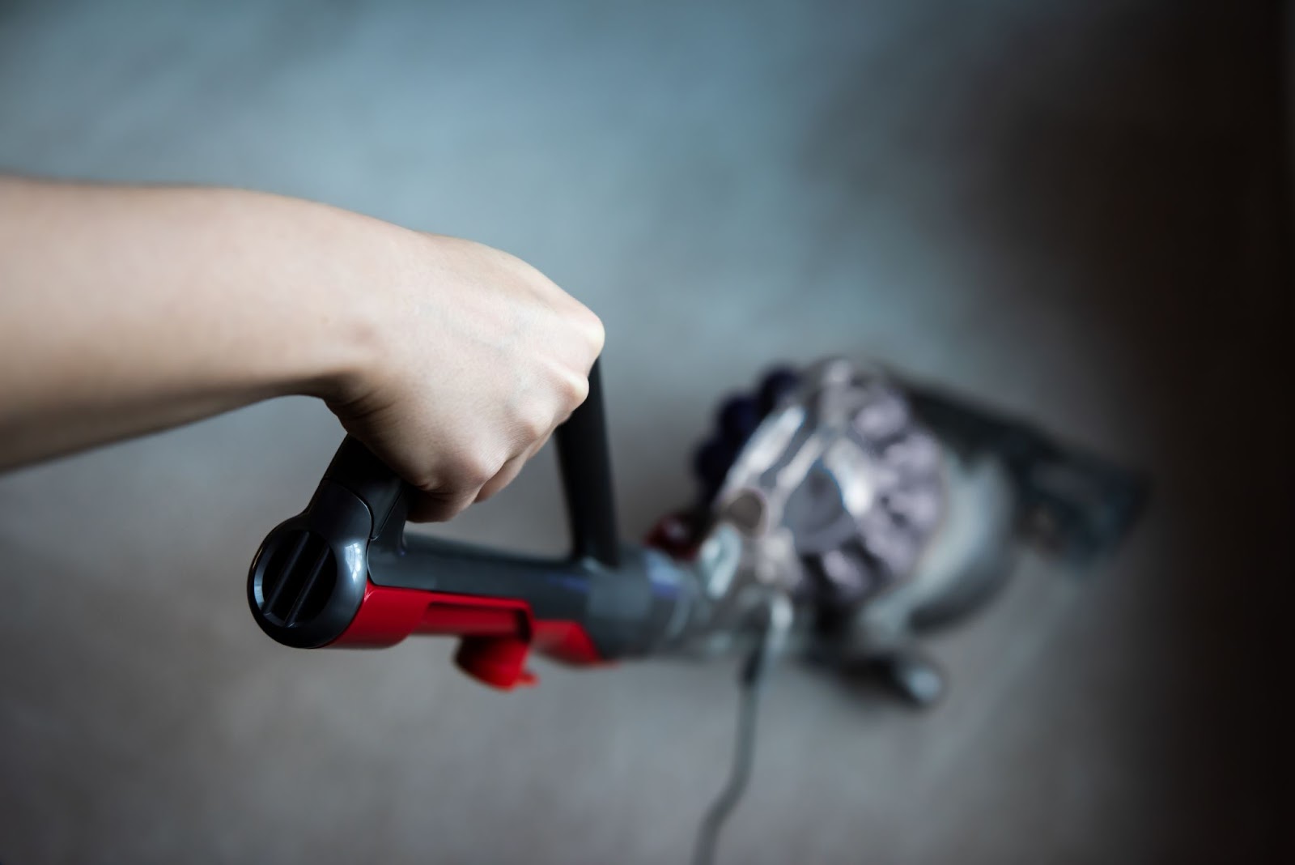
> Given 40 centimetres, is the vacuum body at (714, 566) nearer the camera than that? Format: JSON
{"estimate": false}
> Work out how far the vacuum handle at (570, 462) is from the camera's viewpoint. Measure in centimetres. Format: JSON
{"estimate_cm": 56.0}
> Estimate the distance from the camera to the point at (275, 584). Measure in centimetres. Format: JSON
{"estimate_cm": 45.7}
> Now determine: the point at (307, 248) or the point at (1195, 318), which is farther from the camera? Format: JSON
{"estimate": "point at (1195, 318)"}
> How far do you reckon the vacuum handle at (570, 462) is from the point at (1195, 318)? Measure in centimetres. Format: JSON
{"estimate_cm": 65.9}
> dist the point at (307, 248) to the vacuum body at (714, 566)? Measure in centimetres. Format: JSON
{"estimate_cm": 38.5}
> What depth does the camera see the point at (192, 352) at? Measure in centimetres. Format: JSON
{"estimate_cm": 38.1}
